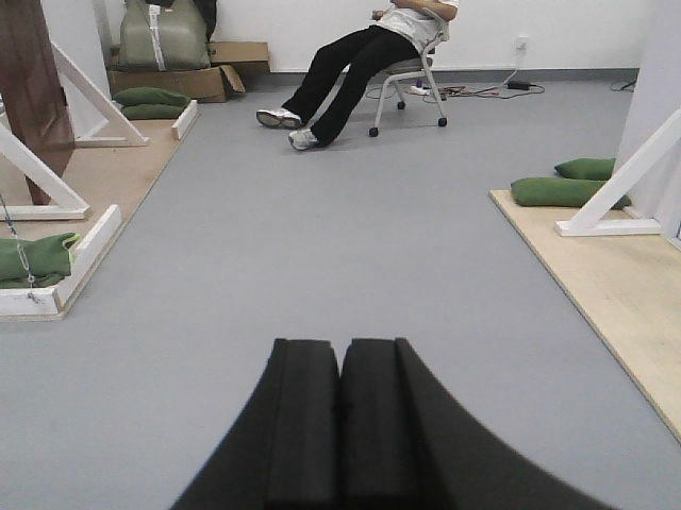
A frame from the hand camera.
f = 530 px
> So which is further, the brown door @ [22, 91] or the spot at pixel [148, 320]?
brown door @ [22, 91]
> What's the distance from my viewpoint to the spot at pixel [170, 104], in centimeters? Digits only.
341.6
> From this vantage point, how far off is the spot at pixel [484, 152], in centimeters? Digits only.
292.7
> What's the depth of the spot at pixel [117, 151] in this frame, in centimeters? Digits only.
289.6
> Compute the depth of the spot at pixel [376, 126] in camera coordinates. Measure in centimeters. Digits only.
317.8
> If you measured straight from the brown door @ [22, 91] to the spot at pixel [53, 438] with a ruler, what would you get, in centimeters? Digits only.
162.5
